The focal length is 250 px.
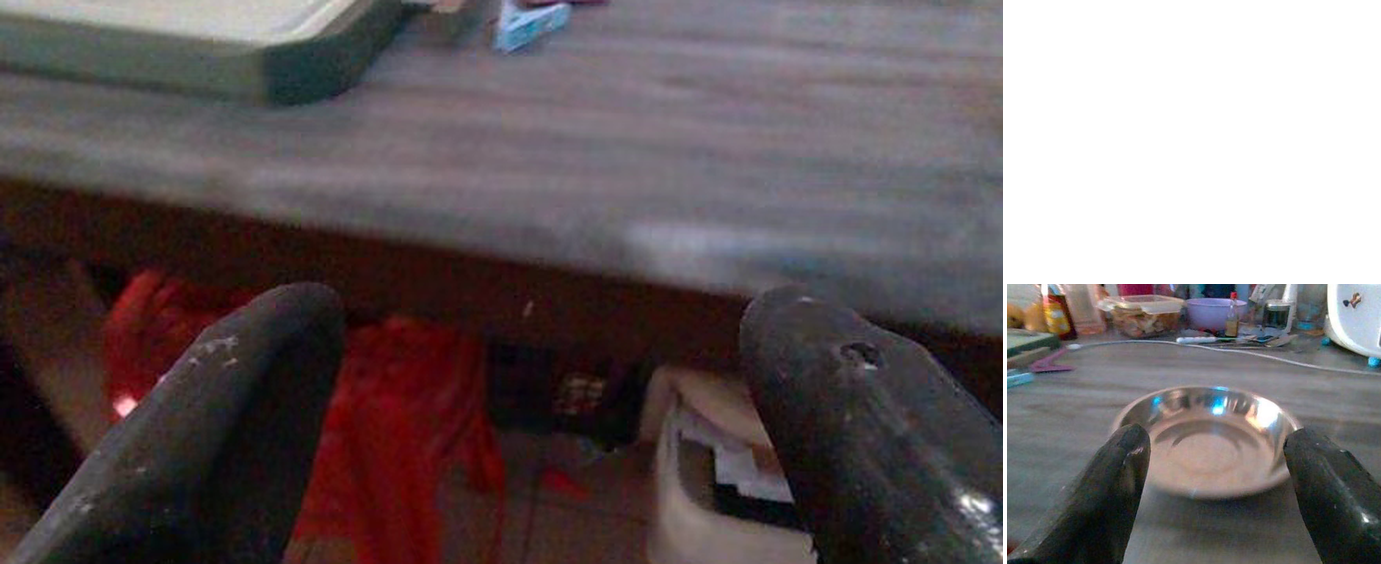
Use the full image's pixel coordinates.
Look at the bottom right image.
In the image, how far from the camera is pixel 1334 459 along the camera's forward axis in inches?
2.75

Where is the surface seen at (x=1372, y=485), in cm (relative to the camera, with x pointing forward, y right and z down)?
(6.2, 4.4, 1.5)

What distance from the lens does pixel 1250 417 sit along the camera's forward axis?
9.15 inches

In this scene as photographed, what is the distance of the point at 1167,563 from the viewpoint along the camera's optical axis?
13.0 cm

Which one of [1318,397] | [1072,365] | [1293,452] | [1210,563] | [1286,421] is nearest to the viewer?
[1293,452]

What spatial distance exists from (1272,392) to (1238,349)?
191 millimetres

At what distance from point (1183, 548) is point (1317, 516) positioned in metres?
0.086

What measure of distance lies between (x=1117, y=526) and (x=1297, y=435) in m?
0.066

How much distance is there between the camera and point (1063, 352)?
454 mm

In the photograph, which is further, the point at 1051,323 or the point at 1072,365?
the point at 1051,323

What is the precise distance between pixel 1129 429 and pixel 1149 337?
1.645 ft

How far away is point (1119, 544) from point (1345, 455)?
0.225 ft

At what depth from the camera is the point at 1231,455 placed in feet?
0.647

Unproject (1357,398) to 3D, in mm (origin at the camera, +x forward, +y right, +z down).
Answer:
(295, 193, -30)

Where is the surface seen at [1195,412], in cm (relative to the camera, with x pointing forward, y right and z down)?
(24.4, 0.2, -1.1)

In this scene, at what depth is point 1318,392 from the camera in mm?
312

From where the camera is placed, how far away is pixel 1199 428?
0.738 feet

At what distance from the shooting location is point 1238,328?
529 mm

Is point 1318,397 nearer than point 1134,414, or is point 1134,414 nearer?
point 1134,414

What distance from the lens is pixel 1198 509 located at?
0.519ft

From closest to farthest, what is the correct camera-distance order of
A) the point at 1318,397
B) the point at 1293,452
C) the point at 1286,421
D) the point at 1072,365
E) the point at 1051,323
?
1. the point at 1293,452
2. the point at 1286,421
3. the point at 1318,397
4. the point at 1072,365
5. the point at 1051,323

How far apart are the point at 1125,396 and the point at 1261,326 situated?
1.361ft

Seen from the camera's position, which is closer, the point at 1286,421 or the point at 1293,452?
the point at 1293,452
